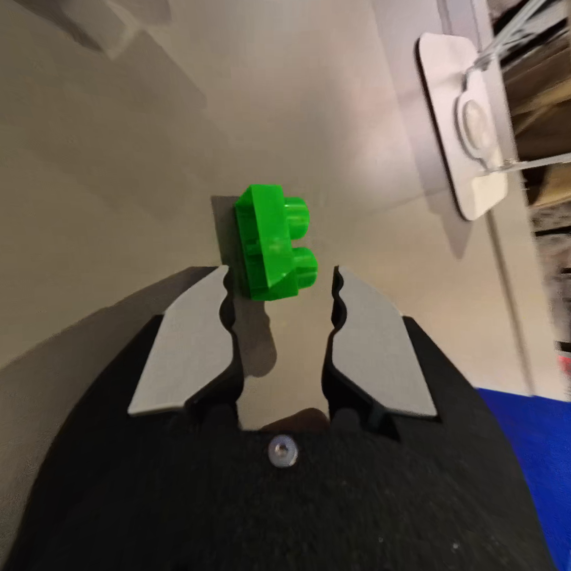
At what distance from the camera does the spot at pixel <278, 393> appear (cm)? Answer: 16.5
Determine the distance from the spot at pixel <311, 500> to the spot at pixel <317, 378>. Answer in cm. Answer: 14.5
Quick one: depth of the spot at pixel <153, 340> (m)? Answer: 0.079
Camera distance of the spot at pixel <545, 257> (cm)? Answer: 287.5
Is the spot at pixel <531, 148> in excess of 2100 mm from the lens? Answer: nope
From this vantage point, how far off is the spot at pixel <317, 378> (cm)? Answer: 18.2
